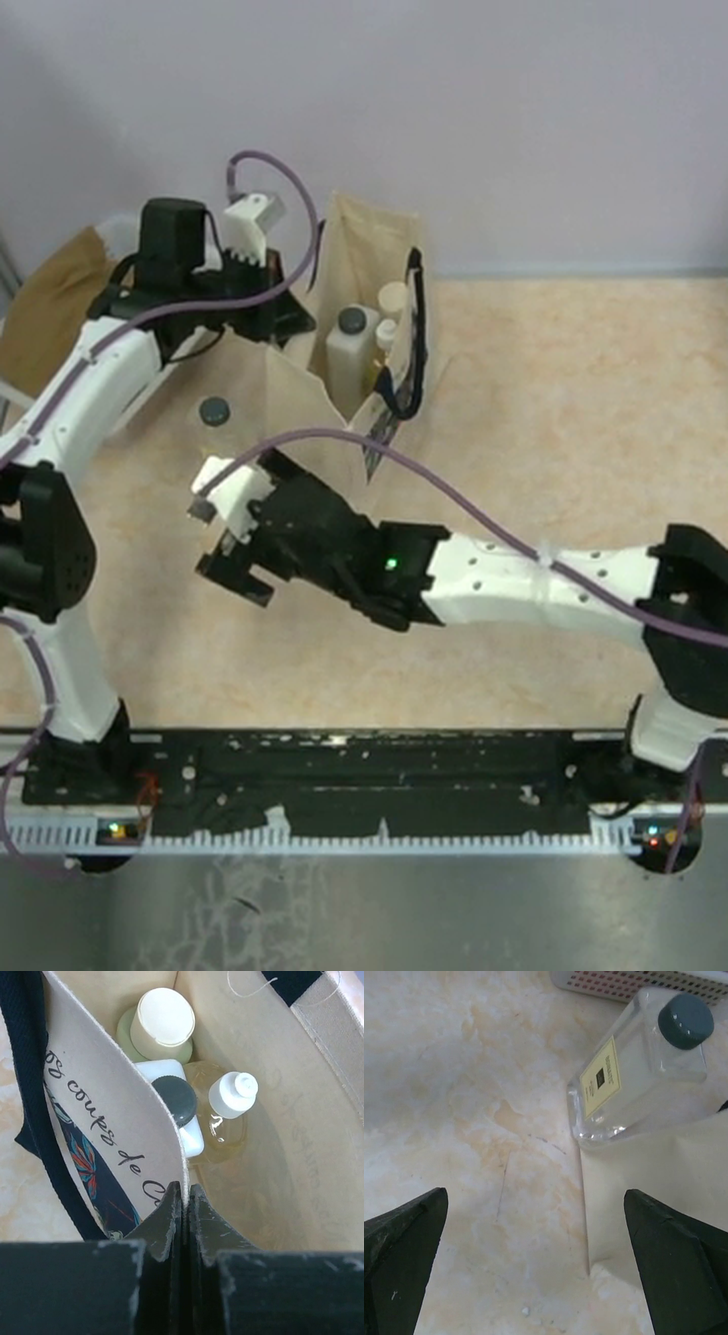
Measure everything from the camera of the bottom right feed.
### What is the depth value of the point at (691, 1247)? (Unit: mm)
86 mm

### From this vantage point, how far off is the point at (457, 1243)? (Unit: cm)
28.5 cm

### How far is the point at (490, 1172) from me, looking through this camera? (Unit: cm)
31.1 cm

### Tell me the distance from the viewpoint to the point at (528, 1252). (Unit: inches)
11.9 in

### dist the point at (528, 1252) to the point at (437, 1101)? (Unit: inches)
7.2 in

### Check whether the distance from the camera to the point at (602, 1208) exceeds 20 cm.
yes

